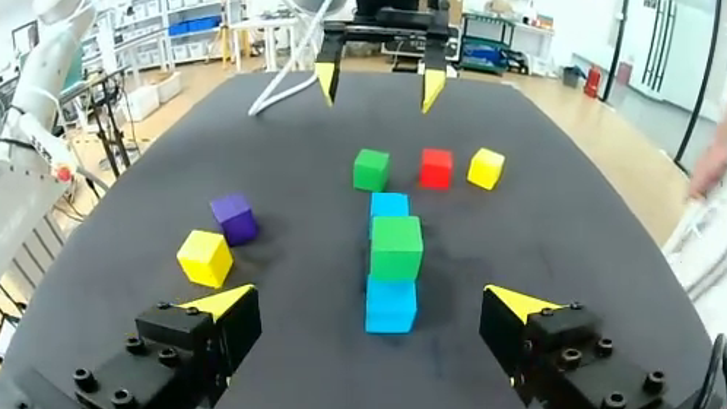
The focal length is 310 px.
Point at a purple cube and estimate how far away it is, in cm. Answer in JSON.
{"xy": [234, 215], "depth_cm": 22.8}
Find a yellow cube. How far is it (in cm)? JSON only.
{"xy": [205, 257], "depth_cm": 18.8}
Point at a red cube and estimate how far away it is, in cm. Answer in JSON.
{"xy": [435, 159], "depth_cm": 31.6}
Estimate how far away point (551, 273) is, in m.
0.23
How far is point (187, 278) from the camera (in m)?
0.20
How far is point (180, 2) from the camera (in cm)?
318.7
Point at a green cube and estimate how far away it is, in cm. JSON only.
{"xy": [396, 251], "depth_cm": 17.4}
